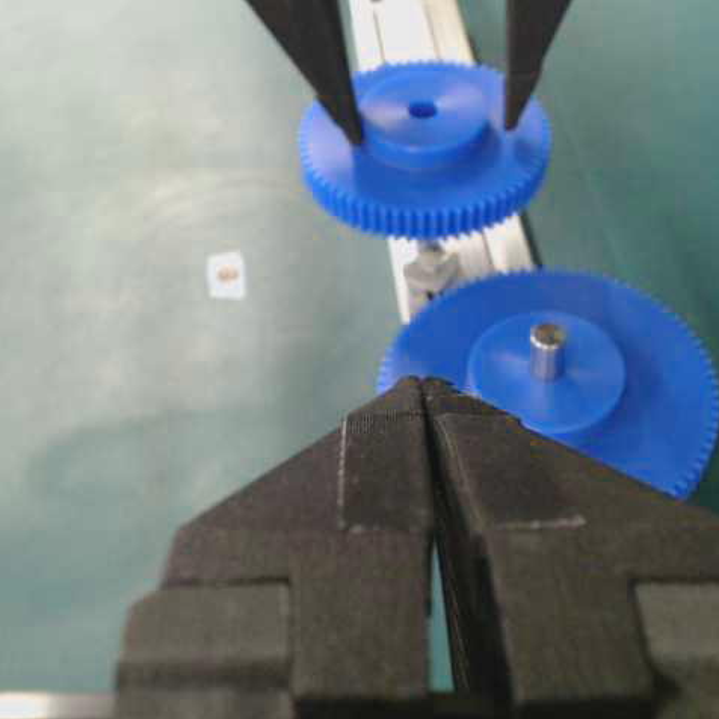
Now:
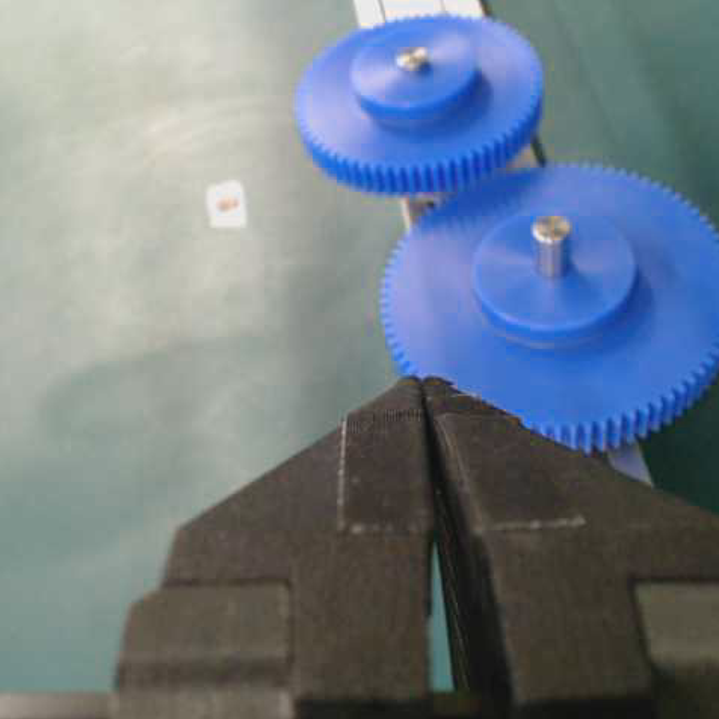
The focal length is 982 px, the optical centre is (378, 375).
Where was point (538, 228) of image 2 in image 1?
[535, 334]
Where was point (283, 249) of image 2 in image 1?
[280, 325]
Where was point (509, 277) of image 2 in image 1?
[504, 377]
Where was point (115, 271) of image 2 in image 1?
[112, 333]
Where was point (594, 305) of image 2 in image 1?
[584, 412]
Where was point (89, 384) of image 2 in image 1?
[80, 446]
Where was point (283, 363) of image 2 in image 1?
[274, 438]
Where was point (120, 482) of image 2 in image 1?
[104, 548]
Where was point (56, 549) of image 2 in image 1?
[36, 611]
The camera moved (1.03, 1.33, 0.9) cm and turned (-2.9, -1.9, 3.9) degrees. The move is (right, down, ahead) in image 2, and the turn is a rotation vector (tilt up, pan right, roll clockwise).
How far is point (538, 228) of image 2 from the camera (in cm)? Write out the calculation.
In image 1: (535, 334)
Lens distortion: small
With the camera's turn undone = (535, 334) rotated by (2.9, 1.9, -3.9) degrees = (564, 272)
Parallax in y = 272 - 228 = 44 px
Pixels from centre = 272 - 375 = -103 px
Depth = (focal length * move down - pixels from centre * move ahead) / parallax = (982 * 1.33 - (-103) * 0.9) / 44 = (1306.06 - (-92.7)) / 44 = 1398.76 / 44 = 31.8 cm
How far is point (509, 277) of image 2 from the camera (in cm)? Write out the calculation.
In image 1: (504, 377)
Lens distortion: small
With the camera's turn undone = (504, 377) rotated by (2.9, 1.9, -3.9) degrees = (536, 317)
Parallax in y = 317 - 277 = 40 px
Pixels from centre = 317 - 375 = -58 px
Depth = (focal length * move down - pixels from centre * move ahead) / parallax = (982 * 1.33 - (-58) * 0.9) / 40 = (1306.06 - (-52.2)) / 40 = 1358.26 / 40 = 34.0 cm
